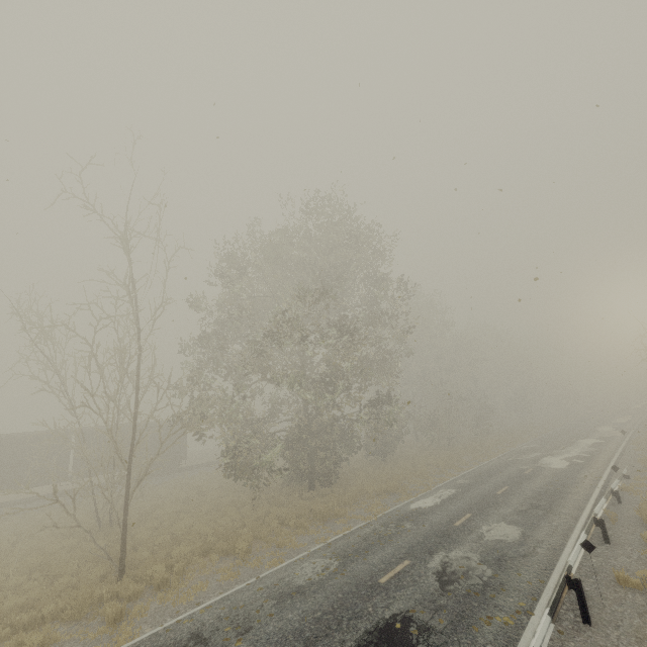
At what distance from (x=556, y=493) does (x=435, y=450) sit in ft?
56.3

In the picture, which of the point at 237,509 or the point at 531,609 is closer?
the point at 531,609

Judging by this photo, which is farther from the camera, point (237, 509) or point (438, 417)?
point (438, 417)

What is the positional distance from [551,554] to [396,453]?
73.9ft

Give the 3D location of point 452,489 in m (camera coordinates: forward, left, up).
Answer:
(17.88, -7.12, -9.19)

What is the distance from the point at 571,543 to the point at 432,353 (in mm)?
32247

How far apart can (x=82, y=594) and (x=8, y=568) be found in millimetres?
6559

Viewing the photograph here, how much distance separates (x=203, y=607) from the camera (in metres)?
9.00

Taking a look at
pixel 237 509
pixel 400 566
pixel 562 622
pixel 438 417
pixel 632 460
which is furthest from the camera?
pixel 438 417

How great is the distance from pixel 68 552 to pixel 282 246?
18.4 meters

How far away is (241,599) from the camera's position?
9.09 meters

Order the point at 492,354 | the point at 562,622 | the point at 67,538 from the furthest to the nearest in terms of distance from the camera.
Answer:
the point at 492,354
the point at 67,538
the point at 562,622

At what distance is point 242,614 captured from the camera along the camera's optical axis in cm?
838

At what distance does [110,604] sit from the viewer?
9.48 m

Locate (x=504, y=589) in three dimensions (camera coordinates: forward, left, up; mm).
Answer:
(8383, -4702, -6903)

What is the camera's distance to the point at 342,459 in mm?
24297

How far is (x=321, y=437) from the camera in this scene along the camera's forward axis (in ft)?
71.2

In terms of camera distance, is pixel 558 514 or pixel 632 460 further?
pixel 632 460

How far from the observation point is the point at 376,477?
2228 cm

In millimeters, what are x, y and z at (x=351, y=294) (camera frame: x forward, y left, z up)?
(22500, -1934, 2004)

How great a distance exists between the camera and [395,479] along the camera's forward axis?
20938 millimetres
